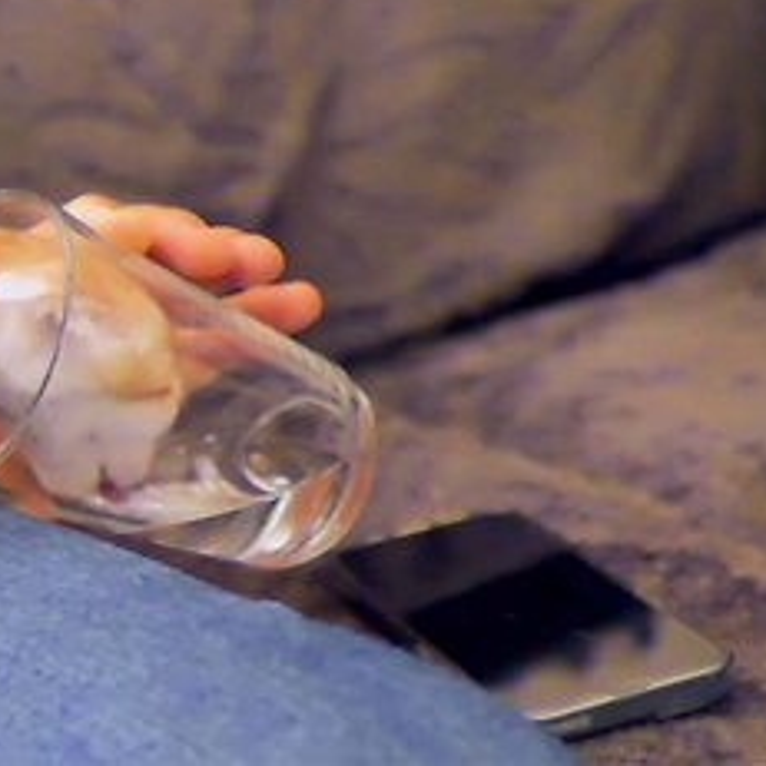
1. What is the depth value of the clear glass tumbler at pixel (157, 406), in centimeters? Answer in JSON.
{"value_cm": 69.6}
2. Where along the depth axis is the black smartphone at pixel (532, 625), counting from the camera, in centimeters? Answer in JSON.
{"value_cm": 80.7}
